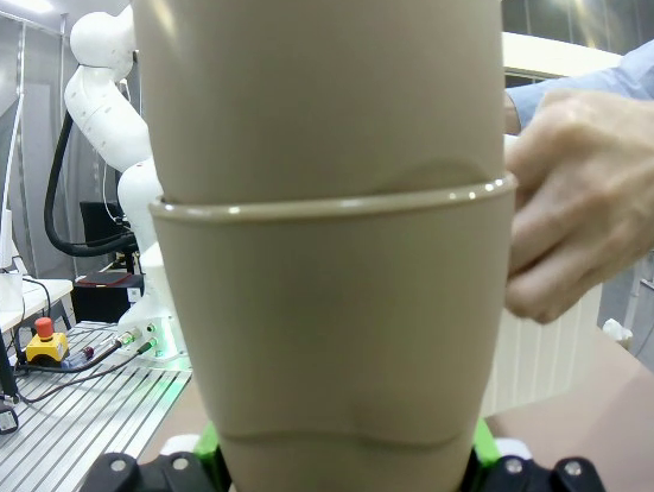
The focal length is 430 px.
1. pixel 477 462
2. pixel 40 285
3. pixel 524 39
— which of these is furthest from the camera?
pixel 524 39

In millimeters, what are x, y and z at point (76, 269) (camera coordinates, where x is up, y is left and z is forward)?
(-207, 2424, 3636)

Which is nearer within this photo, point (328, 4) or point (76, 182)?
point (328, 4)

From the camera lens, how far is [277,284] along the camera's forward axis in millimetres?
61

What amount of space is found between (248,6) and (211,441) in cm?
9.8

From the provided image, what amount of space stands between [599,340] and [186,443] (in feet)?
2.06

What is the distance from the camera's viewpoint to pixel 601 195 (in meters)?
0.14

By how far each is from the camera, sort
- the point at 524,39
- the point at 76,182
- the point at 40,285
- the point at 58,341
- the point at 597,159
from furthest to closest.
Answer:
1. the point at 524,39
2. the point at 76,182
3. the point at 40,285
4. the point at 58,341
5. the point at 597,159

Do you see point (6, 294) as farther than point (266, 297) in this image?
Yes

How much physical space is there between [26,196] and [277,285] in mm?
3684

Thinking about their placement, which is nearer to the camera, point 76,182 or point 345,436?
point 345,436

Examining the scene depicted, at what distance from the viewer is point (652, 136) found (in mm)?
138

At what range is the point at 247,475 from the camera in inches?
3.30

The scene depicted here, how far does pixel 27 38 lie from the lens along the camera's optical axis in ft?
8.38

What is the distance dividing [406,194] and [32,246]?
3.75 metres

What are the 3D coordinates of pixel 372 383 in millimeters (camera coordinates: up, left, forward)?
(-22, -7, 67)

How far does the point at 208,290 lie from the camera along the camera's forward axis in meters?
0.07

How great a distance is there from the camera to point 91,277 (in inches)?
88.21

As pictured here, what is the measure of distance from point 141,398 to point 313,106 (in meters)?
0.75

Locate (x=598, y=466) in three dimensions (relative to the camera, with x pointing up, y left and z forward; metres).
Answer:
(-0.194, -0.246, 0.290)

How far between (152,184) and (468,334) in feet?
2.27

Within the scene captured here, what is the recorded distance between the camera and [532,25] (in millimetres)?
5057

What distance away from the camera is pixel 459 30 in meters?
0.06
